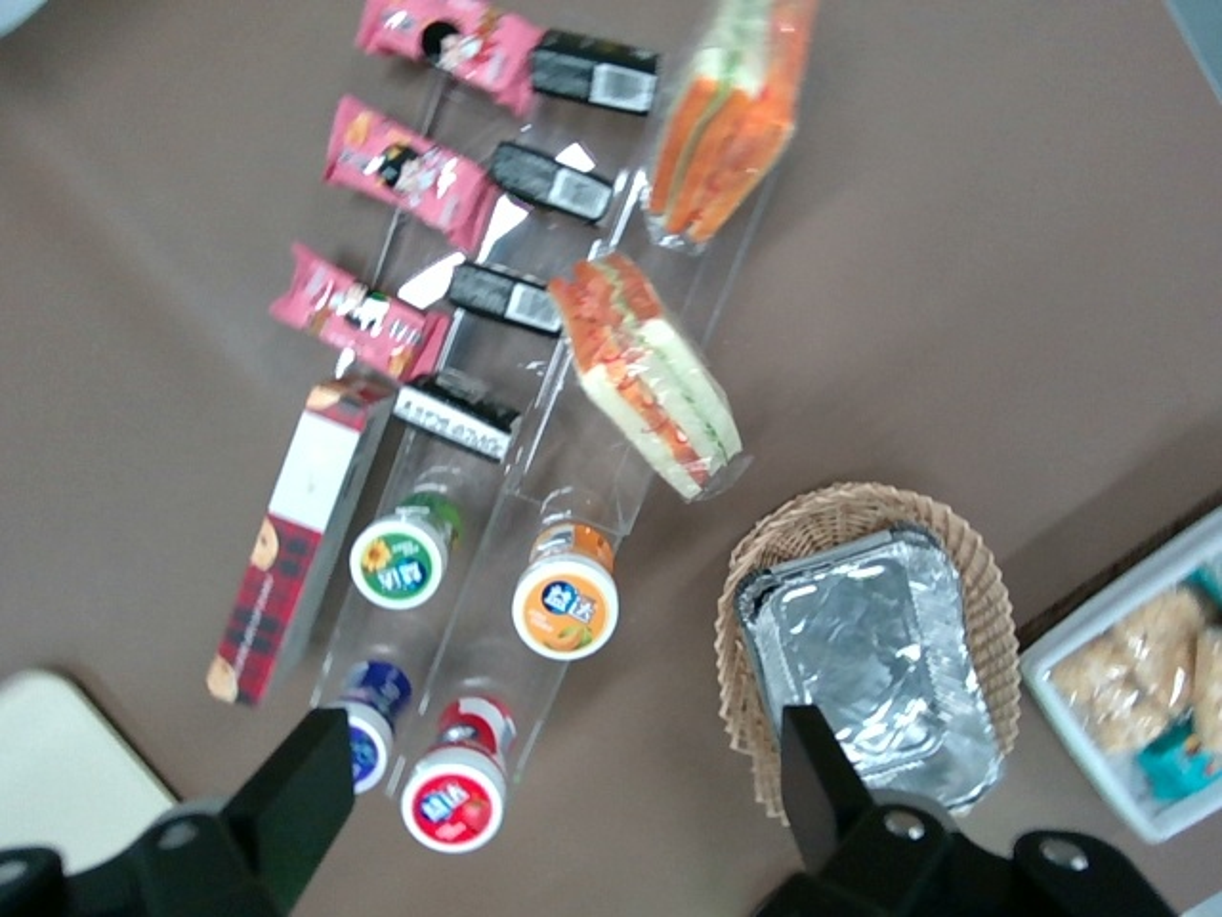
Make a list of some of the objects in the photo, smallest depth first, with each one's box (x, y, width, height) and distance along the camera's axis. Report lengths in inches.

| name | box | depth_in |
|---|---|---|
| wrapped sandwich | [645, 0, 174, 245] | 12.7 |
| wrapped sandwich | [548, 254, 193, 247] | 13.3 |
| silver foil package | [489, 141, 124, 83] | 16.6 |
| red plaid box | [206, 378, 187, 327] | 18.9 |
| pink snack packet | [357, 0, 187, 117] | 19.0 |
| pink snack packet | [325, 96, 173, 158] | 19.4 |
| pink snack packet | [269, 243, 182, 139] | 20.3 |
| silver foil package | [737, 525, 265, 285] | 22.2 |
| round wicker basket | [714, 483, 306, 337] | 22.4 |
| beige snack packet | [1111, 586, 98, 132] | 22.9 |
| beige snack packet | [1052, 632, 120, 121] | 23.2 |
| clear plastic organizer | [313, 73, 458, 729] | 23.4 |
| white plastic tray | [1022, 510, 200, 334] | 23.7 |

